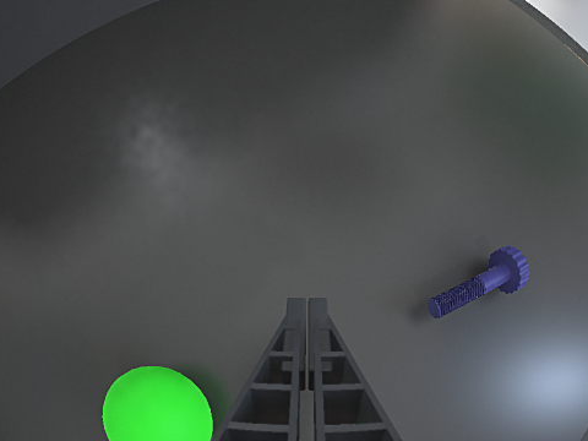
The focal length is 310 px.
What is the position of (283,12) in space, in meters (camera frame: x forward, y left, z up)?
(0.375, 0.017, 0.294)

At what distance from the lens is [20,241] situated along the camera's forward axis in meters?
0.218

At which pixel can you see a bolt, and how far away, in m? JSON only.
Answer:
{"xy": [466, 292], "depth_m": 0.193}

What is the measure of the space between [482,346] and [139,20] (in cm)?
58.6

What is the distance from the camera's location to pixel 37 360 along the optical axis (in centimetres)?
17.8

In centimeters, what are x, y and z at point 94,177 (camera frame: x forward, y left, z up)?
(25.0, 18.7, 4.0)

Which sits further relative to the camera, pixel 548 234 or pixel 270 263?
pixel 548 234

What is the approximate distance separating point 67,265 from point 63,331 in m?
0.056

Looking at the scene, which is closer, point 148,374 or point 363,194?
point 148,374

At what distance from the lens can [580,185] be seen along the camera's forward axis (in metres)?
0.279

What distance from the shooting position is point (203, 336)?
0.201 meters

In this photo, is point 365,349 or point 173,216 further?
point 173,216

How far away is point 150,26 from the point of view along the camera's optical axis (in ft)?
1.178

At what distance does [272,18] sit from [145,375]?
42.6 cm

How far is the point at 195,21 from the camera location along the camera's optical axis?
0.362 meters

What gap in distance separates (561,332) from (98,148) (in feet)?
1.589

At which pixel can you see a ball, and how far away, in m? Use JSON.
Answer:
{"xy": [156, 407], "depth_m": 0.126}

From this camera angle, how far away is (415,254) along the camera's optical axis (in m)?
0.233

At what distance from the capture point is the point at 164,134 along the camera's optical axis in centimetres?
27.2
